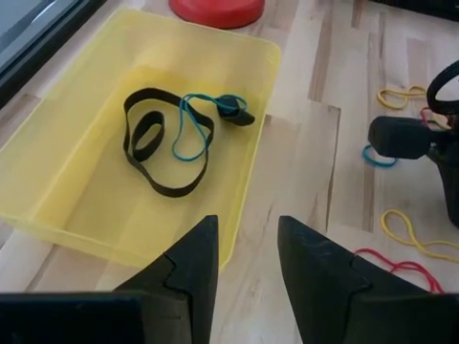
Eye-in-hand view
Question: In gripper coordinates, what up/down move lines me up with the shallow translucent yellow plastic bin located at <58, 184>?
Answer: Down: 0.052 meters.

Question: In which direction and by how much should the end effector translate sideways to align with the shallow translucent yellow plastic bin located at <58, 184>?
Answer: Left: 0.163 meters.

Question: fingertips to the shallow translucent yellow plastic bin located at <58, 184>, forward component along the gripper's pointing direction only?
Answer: 0.171 meters.

